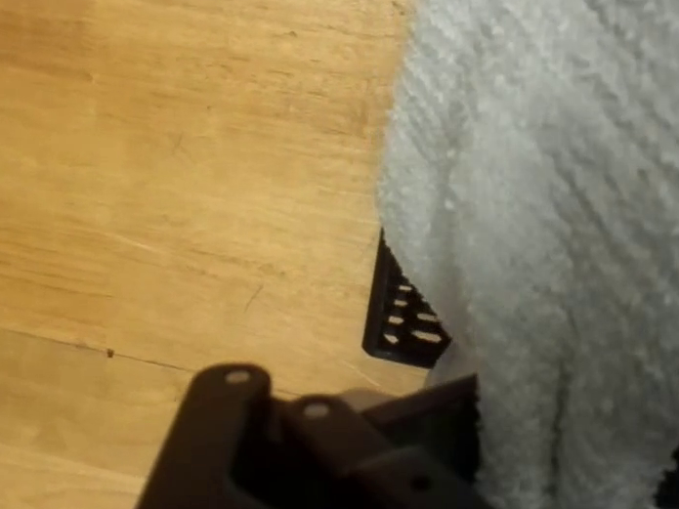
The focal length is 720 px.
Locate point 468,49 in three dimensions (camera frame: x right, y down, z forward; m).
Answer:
(0.022, -0.035, 0.122)

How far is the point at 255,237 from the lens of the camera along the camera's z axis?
0.387 meters

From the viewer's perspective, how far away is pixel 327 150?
0.365 meters

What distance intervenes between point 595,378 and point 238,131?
0.949 ft

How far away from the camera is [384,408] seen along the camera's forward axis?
0.399ft

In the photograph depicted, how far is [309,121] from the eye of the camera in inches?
14.26

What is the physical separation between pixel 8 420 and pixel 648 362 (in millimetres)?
435

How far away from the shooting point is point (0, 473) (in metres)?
0.467

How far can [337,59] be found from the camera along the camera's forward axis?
0.350 meters

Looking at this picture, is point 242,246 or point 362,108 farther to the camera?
point 242,246

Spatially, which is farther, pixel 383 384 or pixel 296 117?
pixel 383 384

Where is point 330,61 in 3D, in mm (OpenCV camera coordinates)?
(-4, -94, 351)

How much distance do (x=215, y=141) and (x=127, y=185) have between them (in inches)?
2.20

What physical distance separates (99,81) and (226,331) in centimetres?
14.7

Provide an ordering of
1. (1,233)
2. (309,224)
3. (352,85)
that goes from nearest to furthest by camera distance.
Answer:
(352,85), (309,224), (1,233)

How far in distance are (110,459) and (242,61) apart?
254 mm

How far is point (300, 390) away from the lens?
408mm

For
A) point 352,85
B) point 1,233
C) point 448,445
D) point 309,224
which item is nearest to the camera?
point 448,445

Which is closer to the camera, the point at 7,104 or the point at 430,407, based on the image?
the point at 430,407

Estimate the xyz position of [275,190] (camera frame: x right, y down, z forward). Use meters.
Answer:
(-0.033, -0.033, 0.377)

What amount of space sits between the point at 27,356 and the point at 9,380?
2.2 cm

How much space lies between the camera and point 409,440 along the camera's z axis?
0.116 meters

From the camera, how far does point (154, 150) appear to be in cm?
38.3
